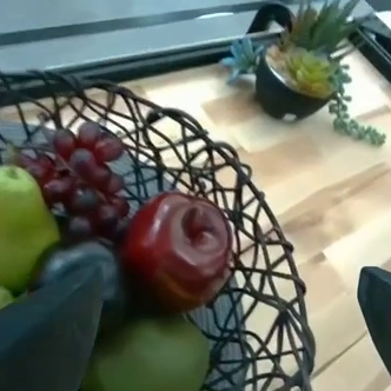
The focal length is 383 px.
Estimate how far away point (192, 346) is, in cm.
23.5
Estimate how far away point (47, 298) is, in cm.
8.2
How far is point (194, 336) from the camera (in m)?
0.241
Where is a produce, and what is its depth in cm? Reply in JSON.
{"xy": [178, 248], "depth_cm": 22.4}
